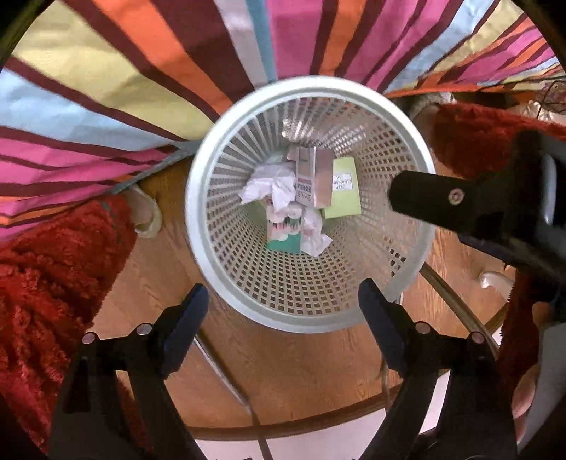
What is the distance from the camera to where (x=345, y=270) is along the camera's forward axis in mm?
282

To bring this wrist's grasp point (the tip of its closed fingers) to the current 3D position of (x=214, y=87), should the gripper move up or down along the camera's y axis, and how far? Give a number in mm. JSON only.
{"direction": "up", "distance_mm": 134}

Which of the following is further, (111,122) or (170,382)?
(170,382)

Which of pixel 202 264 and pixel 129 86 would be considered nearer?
pixel 129 86

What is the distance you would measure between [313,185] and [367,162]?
0.271 ft

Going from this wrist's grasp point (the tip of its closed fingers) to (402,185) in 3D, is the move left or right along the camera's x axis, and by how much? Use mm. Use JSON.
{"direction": "right", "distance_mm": 49}

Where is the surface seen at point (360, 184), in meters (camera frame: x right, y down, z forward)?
(0.122, -0.071, 0.319)

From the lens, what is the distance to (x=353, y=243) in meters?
0.310

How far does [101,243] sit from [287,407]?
75.5 cm

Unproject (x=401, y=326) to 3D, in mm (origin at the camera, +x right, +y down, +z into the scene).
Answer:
(47, 38, 70)

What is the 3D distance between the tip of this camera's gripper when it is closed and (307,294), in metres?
0.137

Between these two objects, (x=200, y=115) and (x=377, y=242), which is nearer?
(x=200, y=115)

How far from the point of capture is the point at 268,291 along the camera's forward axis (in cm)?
23.8

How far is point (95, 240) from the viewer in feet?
0.592

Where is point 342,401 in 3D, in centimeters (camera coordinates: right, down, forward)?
(21.9, 62.7, 59.2)

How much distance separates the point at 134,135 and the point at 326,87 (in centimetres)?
16.0

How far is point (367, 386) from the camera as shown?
1.903 ft

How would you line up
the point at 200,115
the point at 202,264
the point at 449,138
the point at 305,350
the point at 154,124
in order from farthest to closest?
the point at 305,350
the point at 449,138
the point at 202,264
the point at 200,115
the point at 154,124

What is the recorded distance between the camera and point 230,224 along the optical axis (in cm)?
25.6

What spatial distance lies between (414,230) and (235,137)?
0.691 feet

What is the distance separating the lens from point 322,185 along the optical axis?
277 millimetres

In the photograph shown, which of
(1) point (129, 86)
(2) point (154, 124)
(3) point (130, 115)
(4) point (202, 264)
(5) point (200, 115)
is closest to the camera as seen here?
(1) point (129, 86)

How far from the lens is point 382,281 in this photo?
22.8 cm

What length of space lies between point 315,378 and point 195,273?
0.464 m

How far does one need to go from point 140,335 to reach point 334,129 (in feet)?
0.903

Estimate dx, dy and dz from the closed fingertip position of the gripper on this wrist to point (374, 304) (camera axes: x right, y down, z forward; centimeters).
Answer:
(4.3, 0.0, -3.9)

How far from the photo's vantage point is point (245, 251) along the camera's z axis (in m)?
0.270
